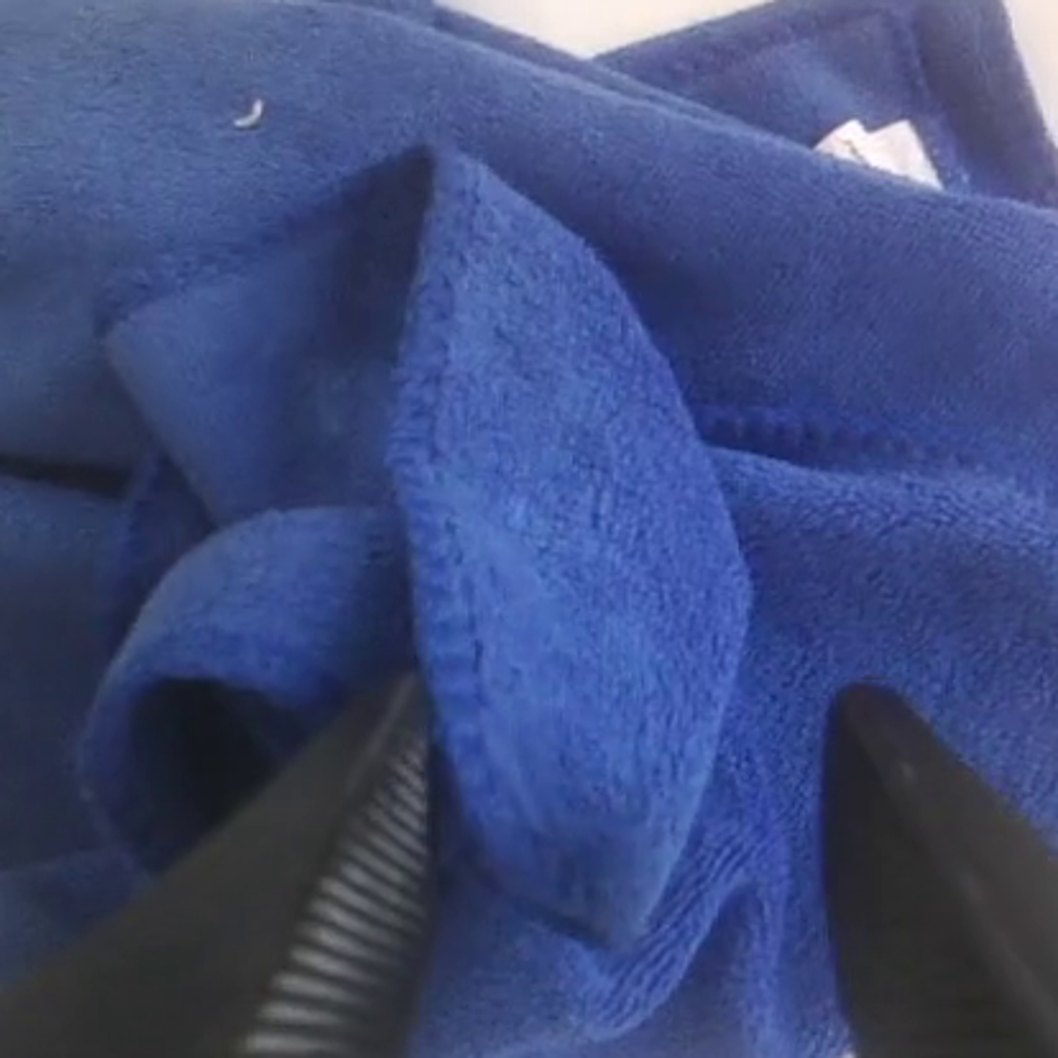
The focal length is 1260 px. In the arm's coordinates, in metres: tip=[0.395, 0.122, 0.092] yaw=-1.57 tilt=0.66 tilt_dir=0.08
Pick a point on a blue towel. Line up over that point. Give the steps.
Blue towel: at (302, 336)
Where the gripper would land: (638, 796)
Gap right in the image ≈ -0.050 m
Gap up in the image ≈ 0.065 m
Image right, in the arm's axes = (cos(yaw), sin(yaw)) = (cos(-1.57), sin(-1.57)) = (0.001, -1.000)
Image up, in the arm's axes = (-sin(yaw), cos(yaw)) = (1.000, 0.001)
Move = gap right × image right + gap up × image up = -0.050 × (0.001, -1.000) + 0.065 × (1.000, 0.001) = (0.065, 0.050) m
New position = tip + move = (0.395, 0.122) + (0.065, 0.050) = (0.460, 0.172) m
Length of the move = √(0.065² + 0.050²) = 0.082 m
Lined up to begin with (within 0.02 m)? 0.082 ≥ 0.02, so no
